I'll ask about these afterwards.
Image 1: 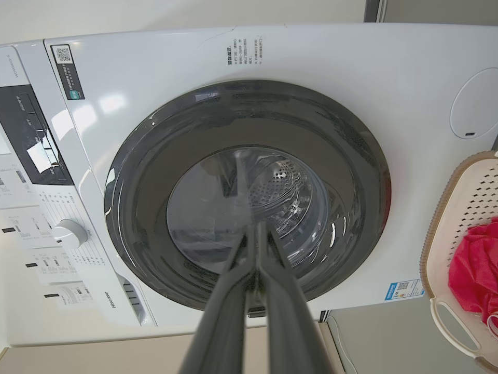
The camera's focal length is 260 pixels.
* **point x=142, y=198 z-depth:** 446 mm
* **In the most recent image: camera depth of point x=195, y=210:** 511 mm
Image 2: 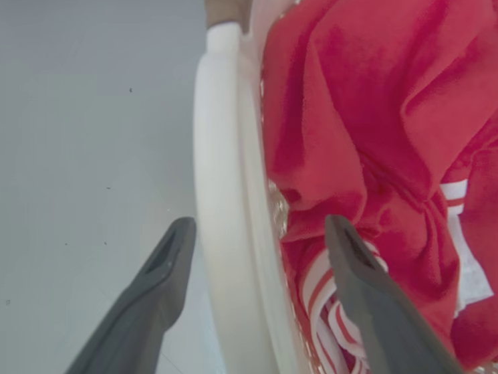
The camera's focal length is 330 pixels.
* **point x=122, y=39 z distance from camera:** 256 mm
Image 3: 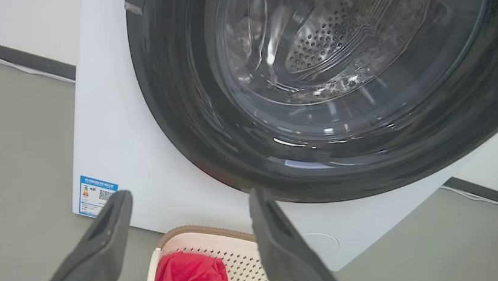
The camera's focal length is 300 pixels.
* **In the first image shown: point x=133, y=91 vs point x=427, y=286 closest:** point x=133, y=91
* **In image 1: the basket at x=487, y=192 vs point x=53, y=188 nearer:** the basket at x=487, y=192
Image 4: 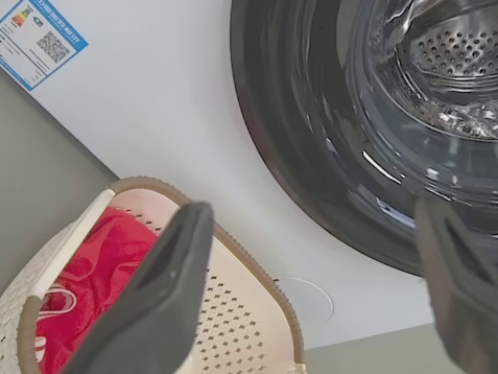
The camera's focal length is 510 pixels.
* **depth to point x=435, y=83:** 500 mm
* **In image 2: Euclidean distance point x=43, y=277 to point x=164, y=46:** 198 mm
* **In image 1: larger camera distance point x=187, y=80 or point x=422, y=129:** point x=422, y=129
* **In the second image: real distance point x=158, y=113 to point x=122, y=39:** 63 mm
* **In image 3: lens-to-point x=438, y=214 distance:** 1292 mm
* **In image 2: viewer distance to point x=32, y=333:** 253 mm
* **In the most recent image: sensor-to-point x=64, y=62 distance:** 600 mm
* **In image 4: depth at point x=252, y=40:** 472 mm
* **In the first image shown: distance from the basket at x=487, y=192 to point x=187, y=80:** 527 mm
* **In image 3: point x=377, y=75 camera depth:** 473 mm
